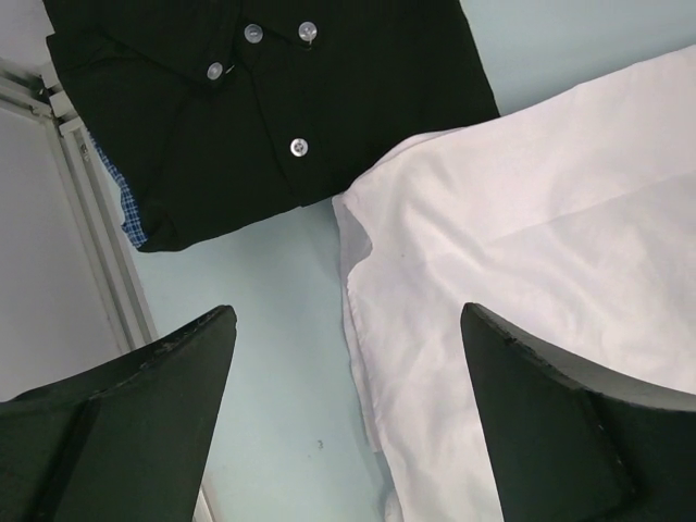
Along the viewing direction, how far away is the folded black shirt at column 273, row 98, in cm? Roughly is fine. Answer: 28 cm
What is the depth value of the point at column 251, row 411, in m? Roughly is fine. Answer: 0.35 m
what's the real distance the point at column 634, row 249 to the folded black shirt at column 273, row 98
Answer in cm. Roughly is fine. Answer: 28 cm
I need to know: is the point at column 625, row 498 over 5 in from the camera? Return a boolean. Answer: false
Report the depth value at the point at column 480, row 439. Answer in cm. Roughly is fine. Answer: 32 cm
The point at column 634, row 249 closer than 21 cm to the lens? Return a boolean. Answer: false
